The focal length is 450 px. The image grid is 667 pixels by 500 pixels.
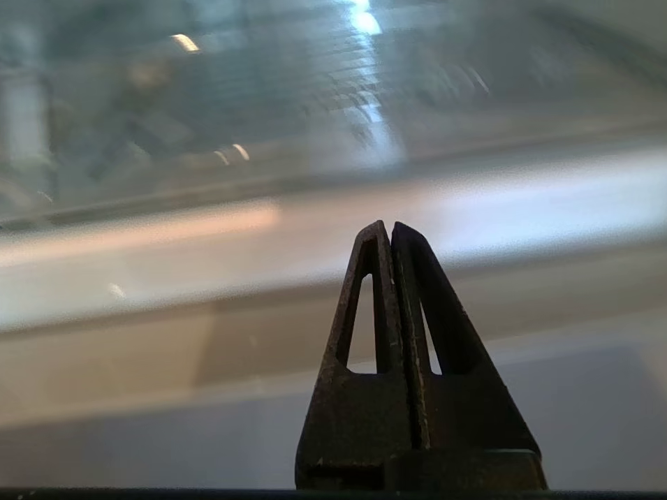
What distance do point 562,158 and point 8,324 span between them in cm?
33.1

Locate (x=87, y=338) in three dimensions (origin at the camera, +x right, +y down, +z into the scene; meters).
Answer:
(-0.136, 0.049, 0.257)

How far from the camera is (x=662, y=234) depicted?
26.0 cm

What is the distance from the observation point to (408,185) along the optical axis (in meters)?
0.246

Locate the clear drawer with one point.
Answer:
(237, 103)

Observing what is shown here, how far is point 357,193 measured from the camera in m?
0.247

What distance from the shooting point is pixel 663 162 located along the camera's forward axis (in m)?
0.242

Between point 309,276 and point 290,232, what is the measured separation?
0.030 meters

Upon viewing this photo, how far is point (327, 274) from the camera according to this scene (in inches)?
10.43

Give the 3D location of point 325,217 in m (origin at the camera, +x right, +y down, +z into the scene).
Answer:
(-0.004, -0.018, 0.248)

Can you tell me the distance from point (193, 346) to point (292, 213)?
0.088 metres

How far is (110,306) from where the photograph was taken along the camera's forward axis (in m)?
0.271

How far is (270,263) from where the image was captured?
0.859ft

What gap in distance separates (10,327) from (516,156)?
306mm

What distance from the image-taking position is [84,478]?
0.254 metres
